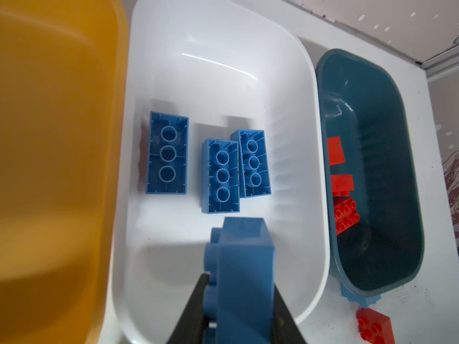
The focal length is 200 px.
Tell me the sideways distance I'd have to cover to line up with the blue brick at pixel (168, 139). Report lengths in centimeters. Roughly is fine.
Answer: 5cm to the left to line up with the blue brick at pixel (168, 139).
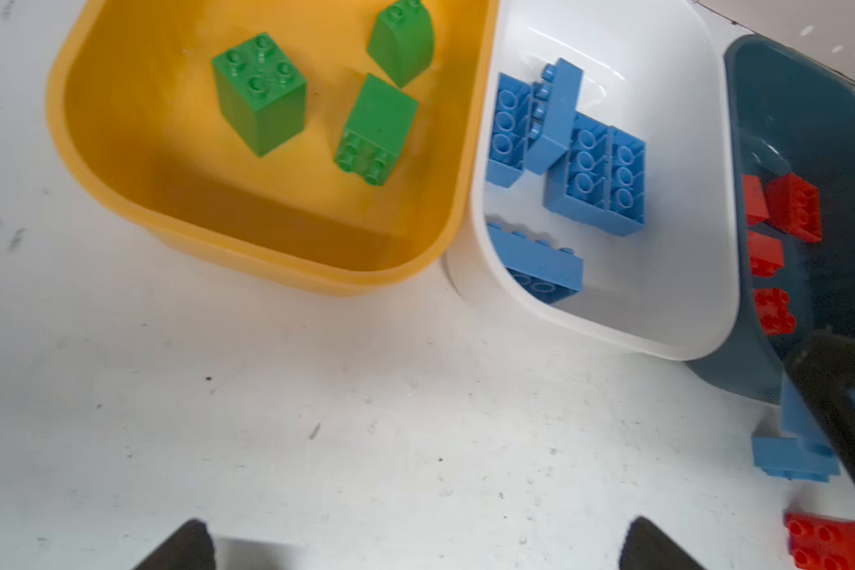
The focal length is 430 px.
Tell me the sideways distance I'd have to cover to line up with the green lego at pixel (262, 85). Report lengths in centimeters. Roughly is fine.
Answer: 7cm to the left to line up with the green lego at pixel (262, 85).
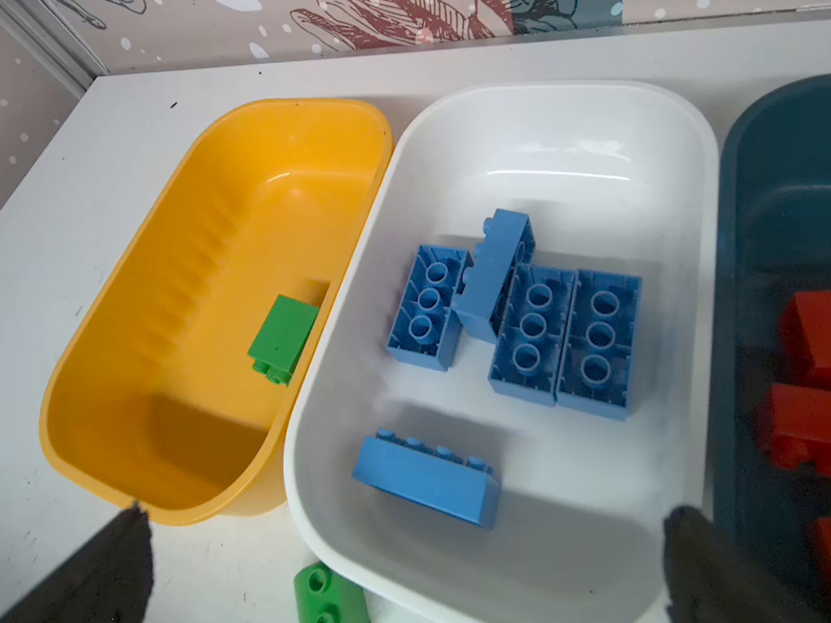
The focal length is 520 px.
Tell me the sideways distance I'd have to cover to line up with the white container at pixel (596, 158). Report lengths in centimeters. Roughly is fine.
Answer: 12cm to the right to line up with the white container at pixel (596, 158).
